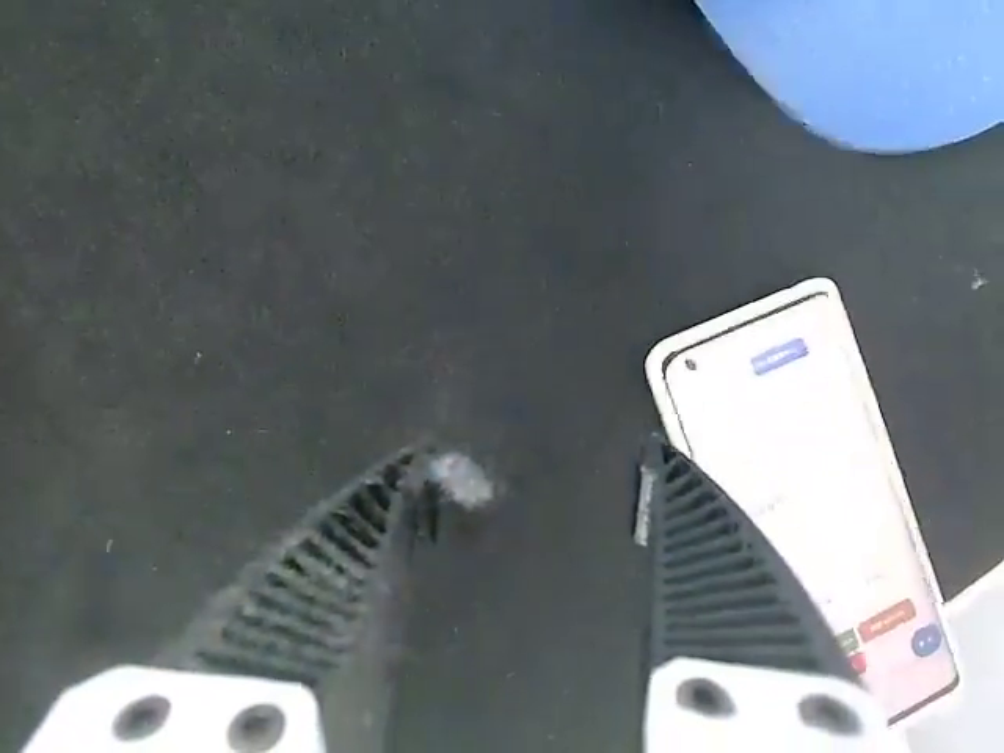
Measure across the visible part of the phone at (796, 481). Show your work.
True size ≈ 14.9 cm
Edges: (735, 313), (875, 696)
Apparent size = √((875 − 735)² + (696 − 313)²) = 408 px
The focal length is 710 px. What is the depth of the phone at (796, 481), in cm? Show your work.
Depth = focal length × true size / apparent size = 710 × 14.9 / 408 = 25.9 cm
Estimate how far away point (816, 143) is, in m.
0.260
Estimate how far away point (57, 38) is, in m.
0.211
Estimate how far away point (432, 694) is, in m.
0.231
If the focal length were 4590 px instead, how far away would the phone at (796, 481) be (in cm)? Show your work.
Depth = focal length × true size / apparent size = 4590 × 14.9 / 408 = 167.6 cm
